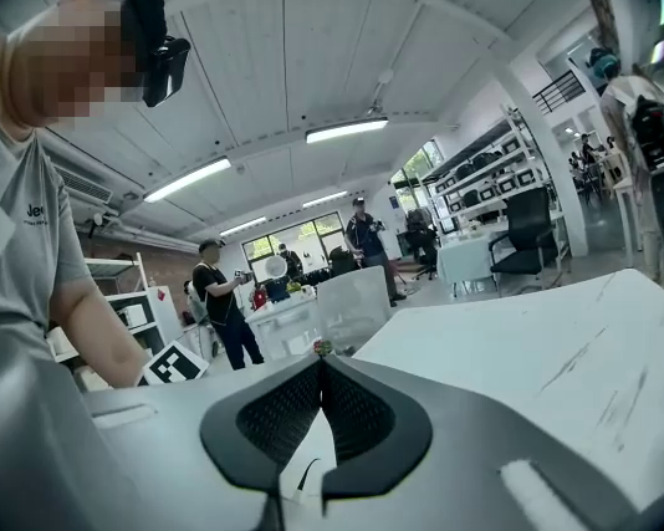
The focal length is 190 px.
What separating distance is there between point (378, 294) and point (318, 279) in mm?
2681

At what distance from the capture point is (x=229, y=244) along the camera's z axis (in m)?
4.876

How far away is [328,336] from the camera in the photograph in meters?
1.070

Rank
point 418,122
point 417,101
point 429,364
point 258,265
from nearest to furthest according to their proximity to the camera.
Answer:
point 429,364 < point 417,101 < point 418,122 < point 258,265

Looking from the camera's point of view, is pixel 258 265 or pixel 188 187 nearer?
pixel 188 187

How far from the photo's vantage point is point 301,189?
429.9 centimetres

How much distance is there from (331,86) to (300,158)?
1.519 metres

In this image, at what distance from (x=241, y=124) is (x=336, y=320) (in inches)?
96.42

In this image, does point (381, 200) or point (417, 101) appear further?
point (381, 200)

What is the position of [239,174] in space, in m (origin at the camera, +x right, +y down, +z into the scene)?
(-1.589, -1.568, 2.836)

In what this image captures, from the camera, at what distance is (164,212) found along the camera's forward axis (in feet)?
8.884

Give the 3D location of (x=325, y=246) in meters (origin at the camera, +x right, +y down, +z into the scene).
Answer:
(-0.185, -0.508, 5.066)

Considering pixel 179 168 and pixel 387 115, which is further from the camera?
pixel 387 115

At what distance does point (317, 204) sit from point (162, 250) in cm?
404.4

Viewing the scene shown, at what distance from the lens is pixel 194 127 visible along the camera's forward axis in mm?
1514

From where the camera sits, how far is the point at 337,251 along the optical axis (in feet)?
8.339

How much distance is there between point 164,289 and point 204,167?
78.25 inches

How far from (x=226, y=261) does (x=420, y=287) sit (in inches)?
191.47

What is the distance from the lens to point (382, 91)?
6.488 feet

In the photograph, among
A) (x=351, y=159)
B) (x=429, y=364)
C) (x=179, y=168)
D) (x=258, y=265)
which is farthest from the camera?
(x=258, y=265)

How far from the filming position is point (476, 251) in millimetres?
1915

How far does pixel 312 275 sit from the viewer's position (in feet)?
11.648

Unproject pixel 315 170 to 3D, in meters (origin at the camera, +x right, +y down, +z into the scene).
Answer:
(-0.349, -2.032, 3.767)
